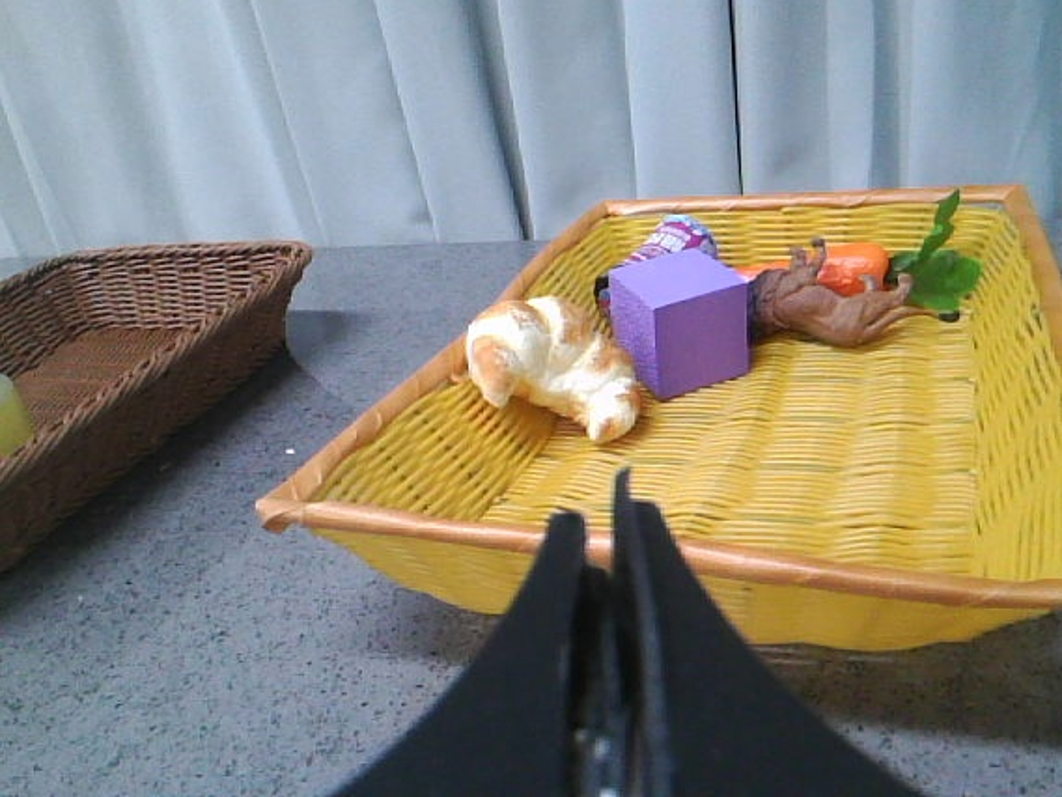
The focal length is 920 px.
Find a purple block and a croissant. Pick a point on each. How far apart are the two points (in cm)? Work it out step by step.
Purple block: pixel (680, 303), depth ~ 48.9 cm
Croissant: pixel (540, 349), depth ~ 46.6 cm
Difference in the image plane ~ 7.7 cm
Depth difference = 48.9 - 46.6 = 2.3 cm
Straight-line distance = sqrt(difference in the image plane**2 + depth difference**2) = sqrt(7.7**2 + 2.3**2) = 8.0 cm
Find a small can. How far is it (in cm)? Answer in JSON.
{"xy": [680, 232], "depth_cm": 58.3}
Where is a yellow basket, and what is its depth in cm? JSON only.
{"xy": [908, 489], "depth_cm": 40.8}
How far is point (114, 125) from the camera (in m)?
0.88
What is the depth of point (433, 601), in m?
0.40
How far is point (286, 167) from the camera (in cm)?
84.5
